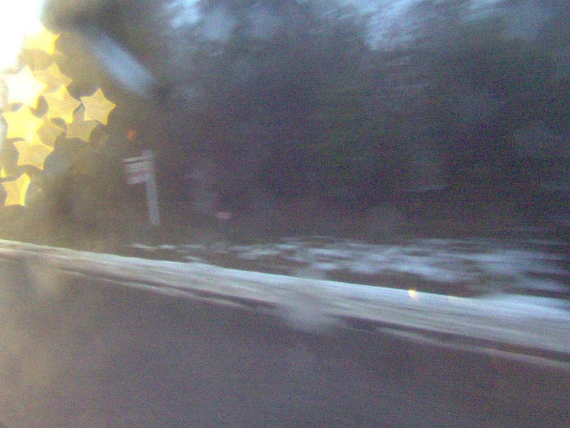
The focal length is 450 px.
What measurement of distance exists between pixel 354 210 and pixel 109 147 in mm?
6876

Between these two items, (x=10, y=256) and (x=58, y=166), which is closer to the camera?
(x=10, y=256)

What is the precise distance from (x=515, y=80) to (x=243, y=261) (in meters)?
5.40

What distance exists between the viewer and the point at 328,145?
886 centimetres

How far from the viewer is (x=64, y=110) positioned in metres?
11.8

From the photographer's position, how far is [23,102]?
41.0ft

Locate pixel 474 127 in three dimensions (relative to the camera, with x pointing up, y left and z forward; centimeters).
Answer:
(134, -300, 756)

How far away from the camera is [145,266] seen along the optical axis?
367 inches

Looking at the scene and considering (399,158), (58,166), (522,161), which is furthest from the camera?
(58,166)

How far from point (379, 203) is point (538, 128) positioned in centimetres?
280

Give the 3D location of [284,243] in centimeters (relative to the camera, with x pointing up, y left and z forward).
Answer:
(-57, 4, 915)

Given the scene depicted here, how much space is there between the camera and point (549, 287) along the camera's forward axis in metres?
6.19

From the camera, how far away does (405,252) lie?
761 cm

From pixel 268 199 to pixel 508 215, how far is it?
191 inches

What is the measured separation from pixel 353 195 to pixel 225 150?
11.2 feet

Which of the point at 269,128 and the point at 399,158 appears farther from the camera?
the point at 269,128

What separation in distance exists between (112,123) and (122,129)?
316 millimetres

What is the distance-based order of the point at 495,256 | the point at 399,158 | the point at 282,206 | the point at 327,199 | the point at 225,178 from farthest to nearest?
the point at 225,178, the point at 282,206, the point at 327,199, the point at 399,158, the point at 495,256

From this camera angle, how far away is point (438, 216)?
799 cm

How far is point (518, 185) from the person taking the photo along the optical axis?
7455mm

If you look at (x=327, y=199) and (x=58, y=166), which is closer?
(x=327, y=199)

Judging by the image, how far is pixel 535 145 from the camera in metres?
7.15

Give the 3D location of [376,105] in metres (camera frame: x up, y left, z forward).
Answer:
(1.93, -1.65, 8.44)
